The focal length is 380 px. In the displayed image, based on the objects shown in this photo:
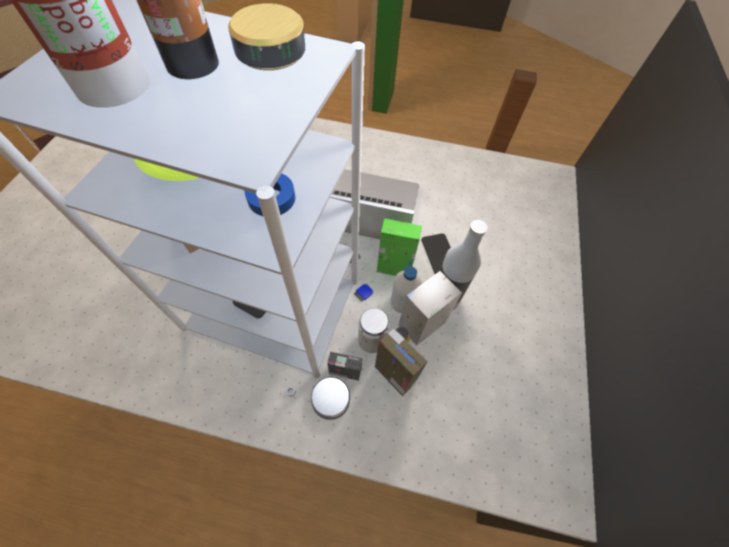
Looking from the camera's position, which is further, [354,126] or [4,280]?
[4,280]

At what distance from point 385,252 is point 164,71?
1.944 feet

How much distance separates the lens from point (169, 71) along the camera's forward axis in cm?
42.5

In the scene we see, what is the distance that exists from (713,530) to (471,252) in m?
0.525

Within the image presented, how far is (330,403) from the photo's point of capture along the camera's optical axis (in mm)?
803

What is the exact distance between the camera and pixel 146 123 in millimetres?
388

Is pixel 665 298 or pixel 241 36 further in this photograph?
pixel 665 298

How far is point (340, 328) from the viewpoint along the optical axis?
0.927 meters

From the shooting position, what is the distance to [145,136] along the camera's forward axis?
14.90 inches

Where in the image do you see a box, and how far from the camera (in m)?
[398,362], 0.720 m

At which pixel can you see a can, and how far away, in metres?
(330, 398), 0.808 metres

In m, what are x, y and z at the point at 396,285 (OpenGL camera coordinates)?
(0.074, -0.028, -0.868)

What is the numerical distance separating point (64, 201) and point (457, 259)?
26.22 inches

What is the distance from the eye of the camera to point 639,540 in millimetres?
621

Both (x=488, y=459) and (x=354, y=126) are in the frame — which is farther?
(x=488, y=459)

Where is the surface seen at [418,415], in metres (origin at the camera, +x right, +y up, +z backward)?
(0.119, -0.310, -0.830)

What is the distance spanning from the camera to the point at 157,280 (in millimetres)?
979

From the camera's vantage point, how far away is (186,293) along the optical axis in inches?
31.10

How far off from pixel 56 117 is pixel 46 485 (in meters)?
1.667
